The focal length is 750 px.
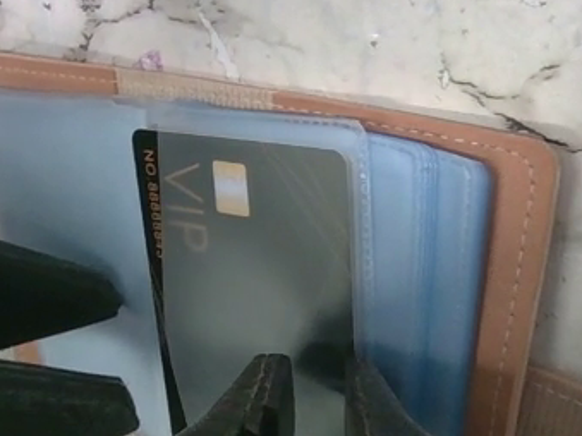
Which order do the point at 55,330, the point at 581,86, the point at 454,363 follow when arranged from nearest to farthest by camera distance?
the point at 581,86 → the point at 454,363 → the point at 55,330

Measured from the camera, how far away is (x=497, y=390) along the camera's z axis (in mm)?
132

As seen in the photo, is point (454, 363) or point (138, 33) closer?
point (454, 363)

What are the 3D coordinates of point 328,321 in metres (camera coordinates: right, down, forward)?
(0.008, 0.022, 0.152)

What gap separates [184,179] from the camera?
0.538 feet

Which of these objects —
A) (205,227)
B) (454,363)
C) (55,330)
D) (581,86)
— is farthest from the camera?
(55,330)

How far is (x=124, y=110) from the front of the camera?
16.7 centimetres

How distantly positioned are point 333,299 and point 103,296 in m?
0.068

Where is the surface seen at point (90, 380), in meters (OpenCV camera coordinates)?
(-0.043, 0.035, 0.160)

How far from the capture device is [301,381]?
163 millimetres

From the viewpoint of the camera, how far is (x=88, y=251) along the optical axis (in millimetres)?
191

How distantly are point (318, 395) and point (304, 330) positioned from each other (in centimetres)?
1.7

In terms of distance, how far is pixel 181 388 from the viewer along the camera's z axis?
0.190m

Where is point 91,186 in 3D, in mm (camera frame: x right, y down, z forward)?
(-47, -7, 182)

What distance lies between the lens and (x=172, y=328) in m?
0.183

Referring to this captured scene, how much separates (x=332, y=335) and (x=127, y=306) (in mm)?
62

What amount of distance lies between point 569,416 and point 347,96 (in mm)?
71

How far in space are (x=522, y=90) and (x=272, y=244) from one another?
0.060m

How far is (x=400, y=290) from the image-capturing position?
5.42 inches

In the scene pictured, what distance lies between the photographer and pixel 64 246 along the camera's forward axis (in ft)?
0.643

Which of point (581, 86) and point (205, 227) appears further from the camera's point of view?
point (205, 227)

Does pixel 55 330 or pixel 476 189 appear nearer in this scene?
pixel 476 189
